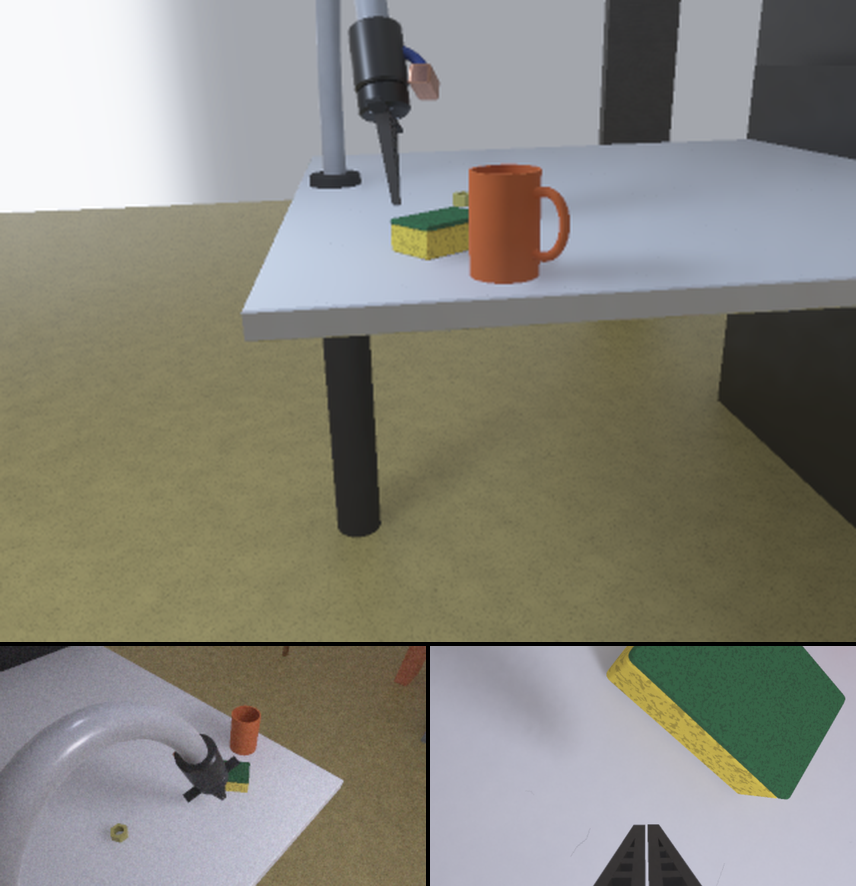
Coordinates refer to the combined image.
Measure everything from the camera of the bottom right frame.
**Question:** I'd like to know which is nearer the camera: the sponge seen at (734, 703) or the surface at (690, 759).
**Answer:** The sponge seen at (734, 703)

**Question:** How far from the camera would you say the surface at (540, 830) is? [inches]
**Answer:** Around 6.2 inches

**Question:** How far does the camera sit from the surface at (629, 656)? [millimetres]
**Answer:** Around 138 millimetres

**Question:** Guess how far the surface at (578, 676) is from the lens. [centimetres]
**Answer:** Around 16.5 centimetres

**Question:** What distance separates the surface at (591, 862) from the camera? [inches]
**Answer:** Around 6.6 inches

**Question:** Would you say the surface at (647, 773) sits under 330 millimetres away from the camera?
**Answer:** Yes

